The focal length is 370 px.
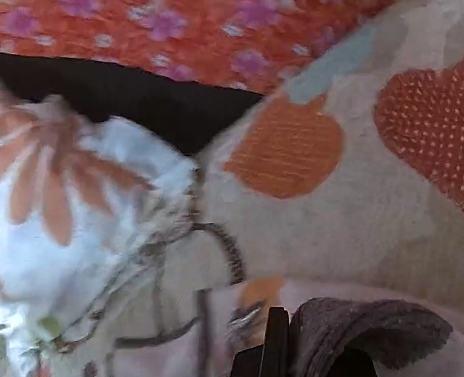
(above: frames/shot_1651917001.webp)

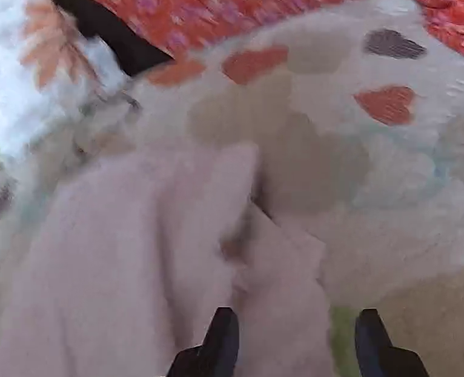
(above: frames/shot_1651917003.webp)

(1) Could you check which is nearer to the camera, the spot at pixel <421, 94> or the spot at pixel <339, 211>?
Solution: The spot at pixel <339, 211>
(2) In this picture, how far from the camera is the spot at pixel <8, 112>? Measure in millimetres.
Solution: 487 mm
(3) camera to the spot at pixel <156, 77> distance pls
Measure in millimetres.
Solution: 503 mm
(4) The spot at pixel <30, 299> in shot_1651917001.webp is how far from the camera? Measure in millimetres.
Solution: 346 mm
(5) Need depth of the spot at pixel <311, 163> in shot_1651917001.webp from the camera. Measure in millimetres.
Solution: 225 mm
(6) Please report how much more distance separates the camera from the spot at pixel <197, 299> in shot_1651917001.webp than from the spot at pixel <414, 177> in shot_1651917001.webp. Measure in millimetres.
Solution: 76 mm
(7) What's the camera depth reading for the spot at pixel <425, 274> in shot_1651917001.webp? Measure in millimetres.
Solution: 148 mm
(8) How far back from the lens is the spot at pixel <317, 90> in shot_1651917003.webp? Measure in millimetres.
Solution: 361 mm
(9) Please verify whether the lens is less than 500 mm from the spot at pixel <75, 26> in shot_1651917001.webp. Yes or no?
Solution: Yes
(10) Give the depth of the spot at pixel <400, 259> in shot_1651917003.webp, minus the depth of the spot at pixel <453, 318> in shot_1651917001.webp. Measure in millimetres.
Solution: 85 mm
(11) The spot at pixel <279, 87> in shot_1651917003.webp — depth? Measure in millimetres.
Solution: 381 mm
